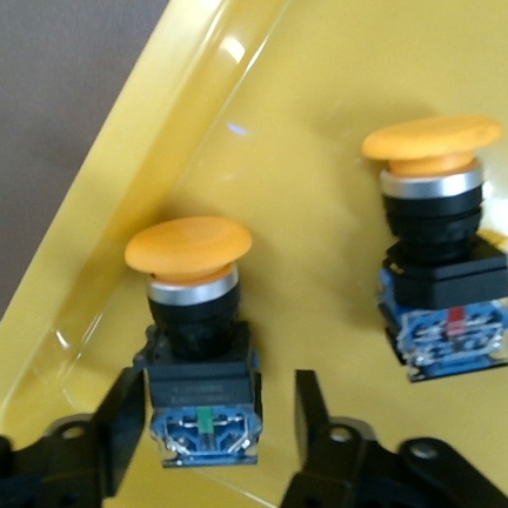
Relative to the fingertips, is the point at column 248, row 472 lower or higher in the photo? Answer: lower
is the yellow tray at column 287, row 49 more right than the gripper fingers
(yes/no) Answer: yes
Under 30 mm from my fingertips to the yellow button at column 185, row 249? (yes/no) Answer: no
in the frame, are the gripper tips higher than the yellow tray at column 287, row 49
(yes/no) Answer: no
